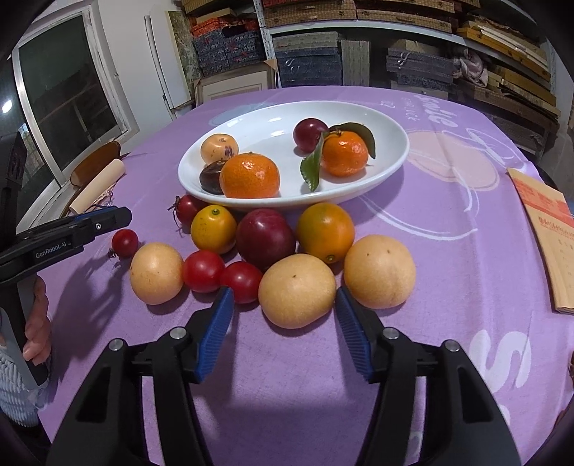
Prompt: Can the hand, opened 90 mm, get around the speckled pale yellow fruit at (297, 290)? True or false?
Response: true

